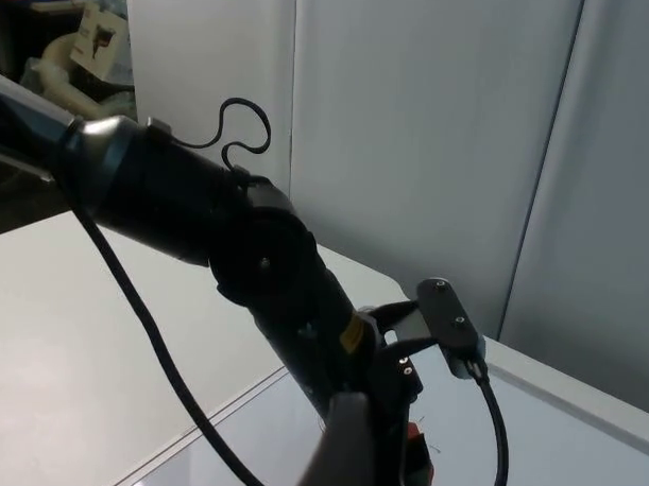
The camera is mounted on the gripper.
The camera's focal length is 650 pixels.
camera-to-pixel (421, 332) distance: 16.2 inches
pixel (615, 275) camera distance: 28.7 inches
pixel (224, 59) distance to camera: 40.7 inches
pixel (641, 128) range from camera: 25.9 inches
distance camera to pixel (112, 307): 31.5 inches
